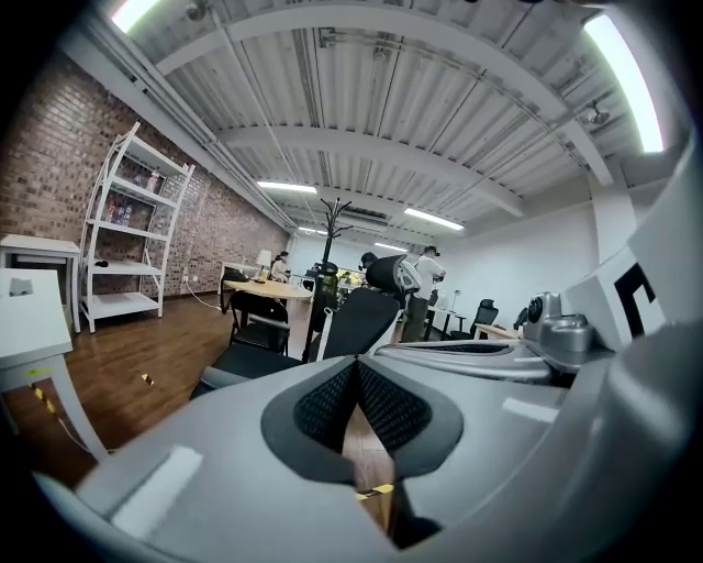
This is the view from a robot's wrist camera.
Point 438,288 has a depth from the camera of 466.5 cm.
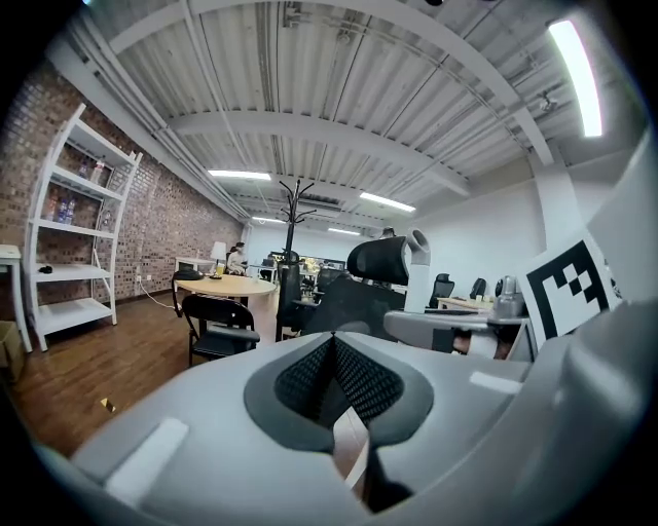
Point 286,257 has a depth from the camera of 123.0 cm.
